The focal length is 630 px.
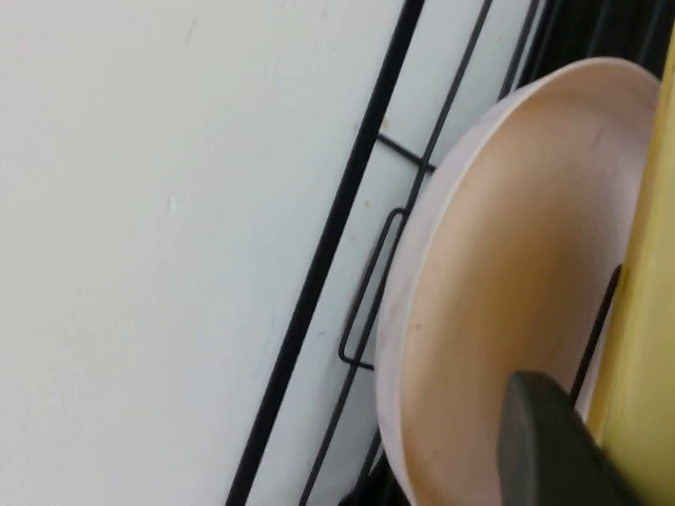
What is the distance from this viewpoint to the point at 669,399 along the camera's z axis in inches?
3.82

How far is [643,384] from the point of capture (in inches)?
4.01

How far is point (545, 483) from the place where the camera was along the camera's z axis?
76 millimetres

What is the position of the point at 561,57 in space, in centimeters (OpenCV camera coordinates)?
(12.5, -11.2, 35.3)

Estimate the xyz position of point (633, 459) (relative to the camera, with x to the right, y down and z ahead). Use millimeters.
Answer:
(48, 32, 102)

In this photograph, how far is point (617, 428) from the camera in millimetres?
107

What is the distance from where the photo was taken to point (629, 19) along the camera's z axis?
0.372m

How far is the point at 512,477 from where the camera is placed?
104 mm

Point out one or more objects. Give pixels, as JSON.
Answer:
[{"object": "pink plate", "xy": [497, 285]}, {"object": "yellow plate", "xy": [650, 348]}]

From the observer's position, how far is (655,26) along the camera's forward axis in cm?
37.5

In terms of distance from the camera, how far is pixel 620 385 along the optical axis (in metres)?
0.108
